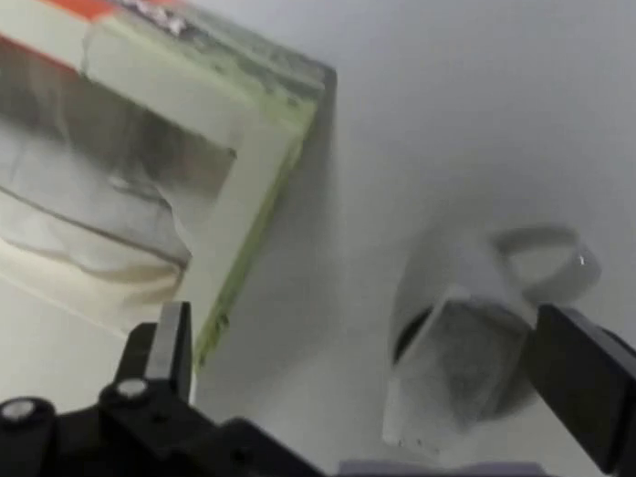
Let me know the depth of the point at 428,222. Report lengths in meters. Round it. 0.40 meters
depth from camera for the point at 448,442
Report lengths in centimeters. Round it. 32 centimeters
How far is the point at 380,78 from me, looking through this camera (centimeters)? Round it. 36 centimeters
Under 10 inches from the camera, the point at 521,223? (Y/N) N
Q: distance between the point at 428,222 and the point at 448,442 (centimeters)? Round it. 13 centimeters
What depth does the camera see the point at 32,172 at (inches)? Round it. 14 inches
